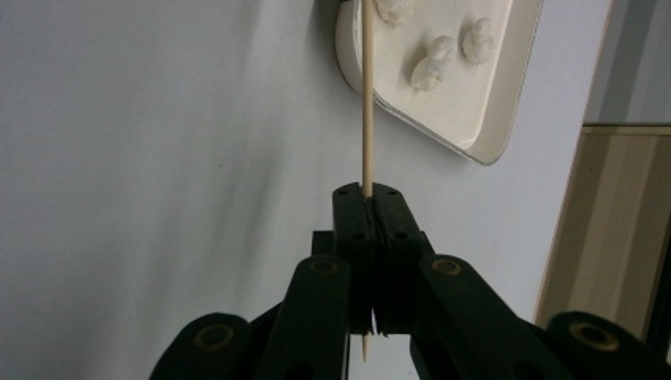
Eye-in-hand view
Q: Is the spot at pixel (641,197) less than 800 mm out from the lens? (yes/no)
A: no
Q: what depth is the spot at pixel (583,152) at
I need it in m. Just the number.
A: 1.278
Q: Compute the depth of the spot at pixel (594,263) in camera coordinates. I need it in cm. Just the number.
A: 120.3
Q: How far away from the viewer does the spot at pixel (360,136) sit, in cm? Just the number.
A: 15.9
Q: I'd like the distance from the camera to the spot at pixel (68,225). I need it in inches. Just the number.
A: 3.6
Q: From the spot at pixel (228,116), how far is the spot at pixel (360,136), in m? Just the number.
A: 0.065
